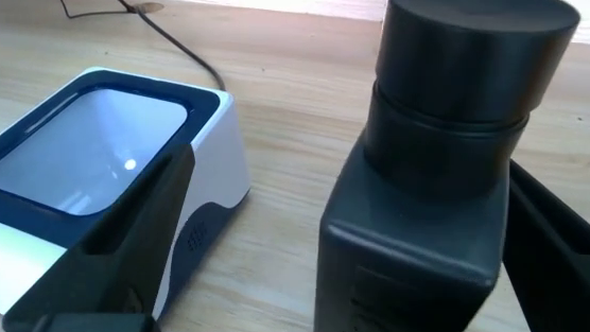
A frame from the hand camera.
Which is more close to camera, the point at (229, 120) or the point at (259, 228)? point at (229, 120)
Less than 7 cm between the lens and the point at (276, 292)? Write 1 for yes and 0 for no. 0
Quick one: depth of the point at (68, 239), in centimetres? 11.7
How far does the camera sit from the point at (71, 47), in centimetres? 37.6
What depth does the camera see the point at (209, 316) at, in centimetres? 15.5
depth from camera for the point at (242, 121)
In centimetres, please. 26.8
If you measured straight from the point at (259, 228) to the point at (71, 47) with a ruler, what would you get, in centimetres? 32.8
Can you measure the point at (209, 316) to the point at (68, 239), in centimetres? 6.8
